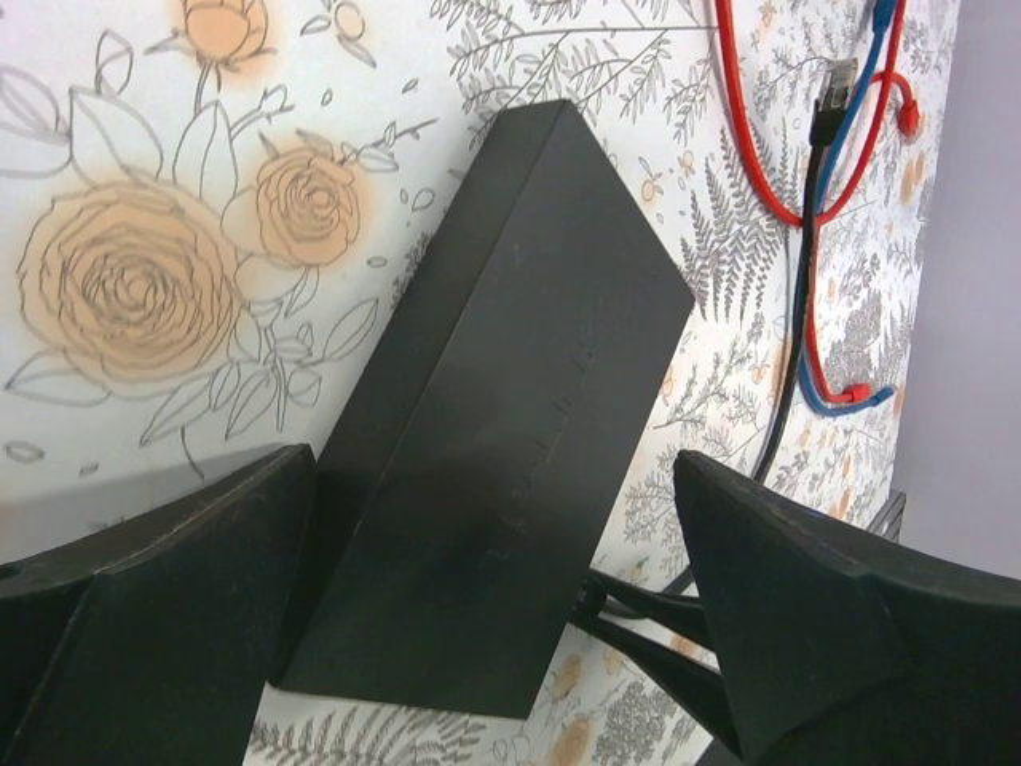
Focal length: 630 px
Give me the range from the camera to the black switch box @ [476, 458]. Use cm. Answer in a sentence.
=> From the viewpoint of this photo, the black switch box @ [476, 458] is 15.9 cm away.
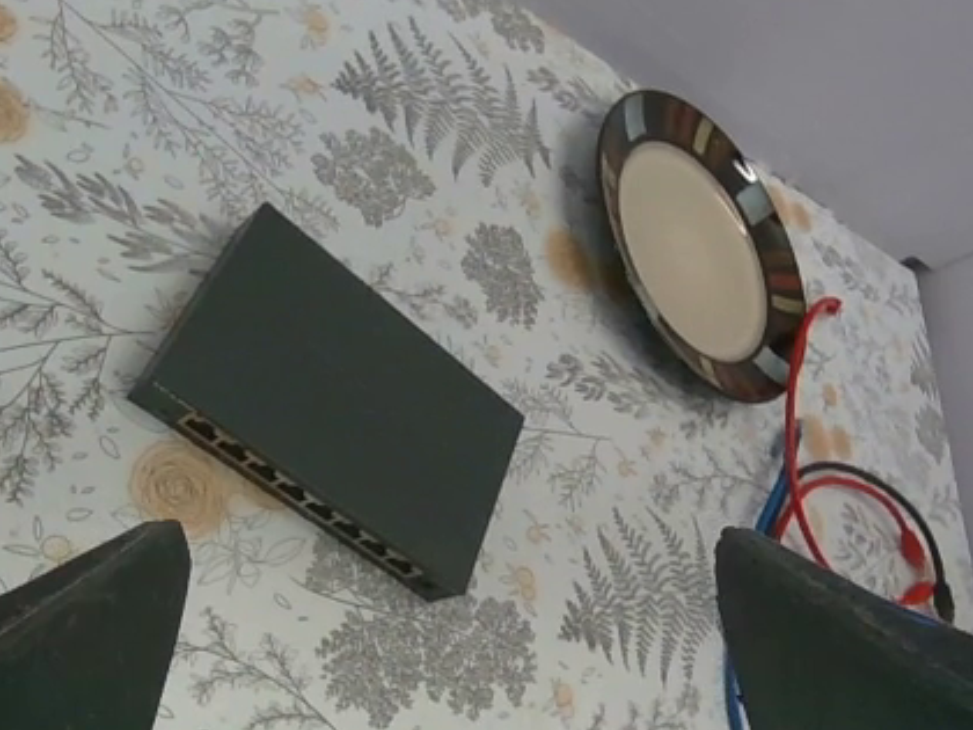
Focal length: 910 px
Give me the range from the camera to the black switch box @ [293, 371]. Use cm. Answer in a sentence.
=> From the viewpoint of this photo, the black switch box @ [293, 371] is 36.5 cm away.
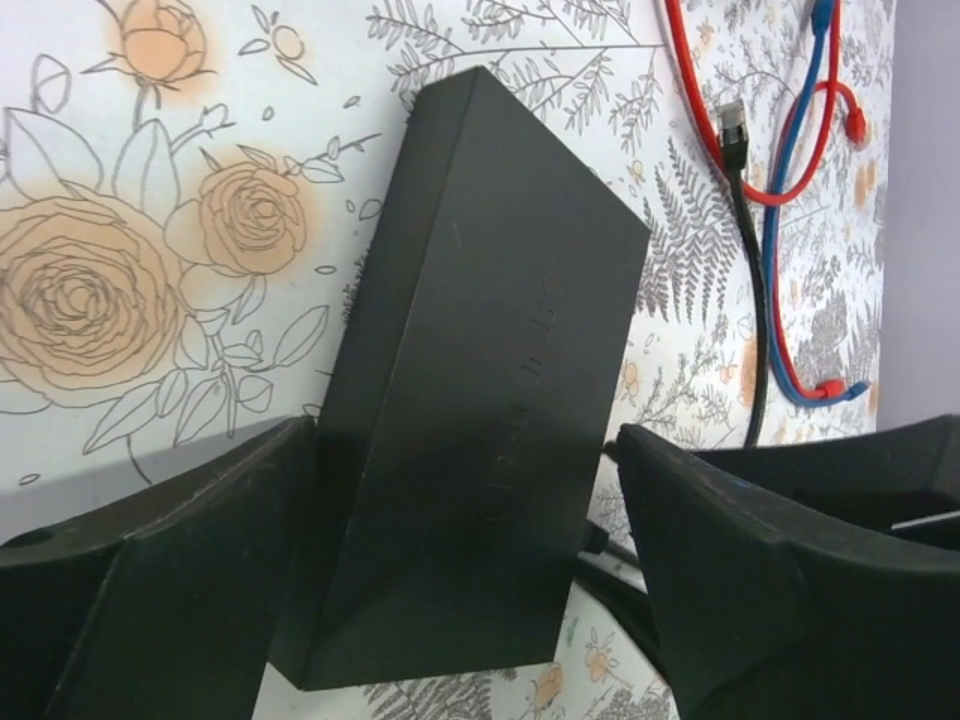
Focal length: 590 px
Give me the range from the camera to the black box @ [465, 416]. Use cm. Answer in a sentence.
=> From the viewpoint of this photo, the black box @ [465, 416] is 15.5 cm away.
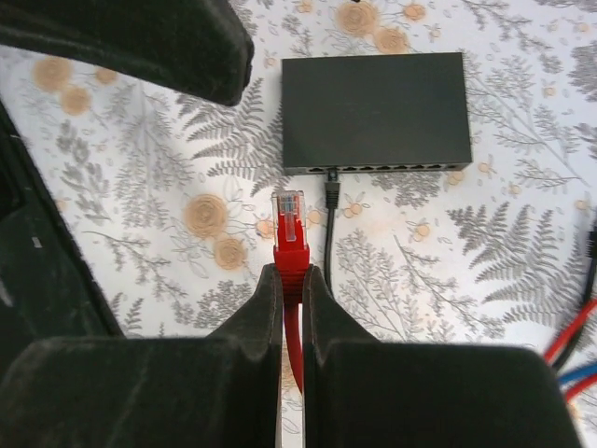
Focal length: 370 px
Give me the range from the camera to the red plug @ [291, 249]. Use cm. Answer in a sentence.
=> From the viewpoint of this photo, the red plug @ [291, 249] is 13.5 cm away.
